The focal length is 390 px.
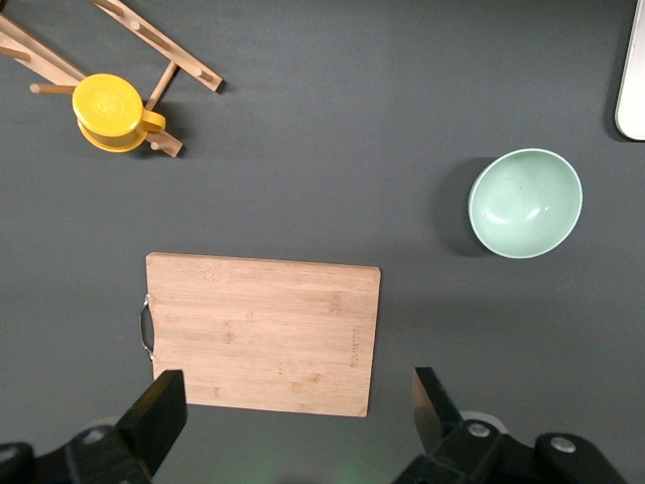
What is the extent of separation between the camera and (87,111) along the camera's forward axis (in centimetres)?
40.8

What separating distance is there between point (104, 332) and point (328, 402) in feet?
1.184

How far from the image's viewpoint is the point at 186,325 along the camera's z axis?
1.885 ft

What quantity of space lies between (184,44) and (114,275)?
338 millimetres

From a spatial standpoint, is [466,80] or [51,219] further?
[51,219]

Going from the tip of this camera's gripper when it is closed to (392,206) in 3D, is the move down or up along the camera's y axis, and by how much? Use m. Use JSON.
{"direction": "up", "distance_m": 0.117}

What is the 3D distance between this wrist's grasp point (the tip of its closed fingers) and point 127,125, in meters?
0.385

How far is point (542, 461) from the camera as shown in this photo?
0.309ft

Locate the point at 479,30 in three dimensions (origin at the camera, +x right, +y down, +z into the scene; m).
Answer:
(0.189, -0.265, 0.477)

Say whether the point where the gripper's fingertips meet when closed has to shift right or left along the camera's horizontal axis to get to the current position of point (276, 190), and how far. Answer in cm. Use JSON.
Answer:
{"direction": "left", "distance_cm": 5.6}

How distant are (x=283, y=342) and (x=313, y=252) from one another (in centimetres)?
14.1

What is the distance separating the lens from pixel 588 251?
53.7cm

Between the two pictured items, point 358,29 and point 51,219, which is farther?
point 51,219

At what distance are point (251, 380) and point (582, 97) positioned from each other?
597mm

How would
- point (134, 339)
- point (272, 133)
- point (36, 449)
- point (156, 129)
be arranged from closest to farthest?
point (156, 129), point (272, 133), point (134, 339), point (36, 449)

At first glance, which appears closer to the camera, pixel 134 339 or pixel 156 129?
pixel 156 129

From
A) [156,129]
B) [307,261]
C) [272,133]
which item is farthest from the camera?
[307,261]

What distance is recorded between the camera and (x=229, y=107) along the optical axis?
1.675 feet

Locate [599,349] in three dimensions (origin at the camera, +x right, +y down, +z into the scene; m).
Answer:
(0.404, 0.152, 0.571)

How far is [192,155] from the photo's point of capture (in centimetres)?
52.7

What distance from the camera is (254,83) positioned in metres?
0.502

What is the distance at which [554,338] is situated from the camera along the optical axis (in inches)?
22.44

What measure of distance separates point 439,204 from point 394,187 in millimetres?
66

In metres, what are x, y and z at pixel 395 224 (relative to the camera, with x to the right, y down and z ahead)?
(0.097, -0.030, 0.539)

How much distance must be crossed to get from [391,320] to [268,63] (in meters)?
0.389

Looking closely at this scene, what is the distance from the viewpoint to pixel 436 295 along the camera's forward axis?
1.843ft

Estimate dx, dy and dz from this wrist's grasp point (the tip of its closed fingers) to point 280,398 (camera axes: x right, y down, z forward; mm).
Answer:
(-58, 172, 434)
